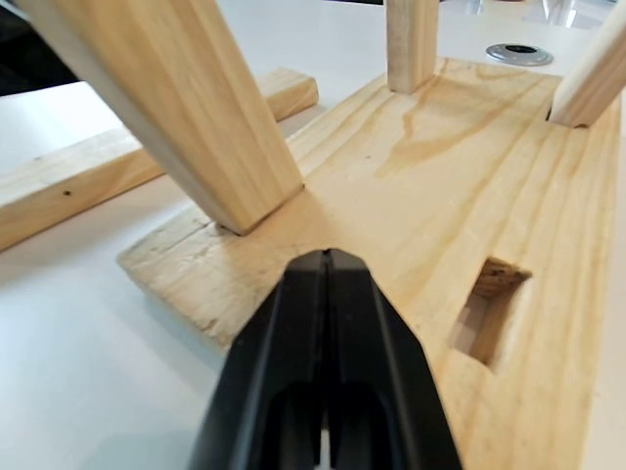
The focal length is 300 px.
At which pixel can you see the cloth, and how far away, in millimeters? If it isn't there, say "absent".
absent

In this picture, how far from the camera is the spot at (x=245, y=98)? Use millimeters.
101

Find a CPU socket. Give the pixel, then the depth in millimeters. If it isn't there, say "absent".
absent

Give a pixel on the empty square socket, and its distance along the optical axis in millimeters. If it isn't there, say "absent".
(x=488, y=293), 111 millimeters

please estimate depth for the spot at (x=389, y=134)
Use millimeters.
157

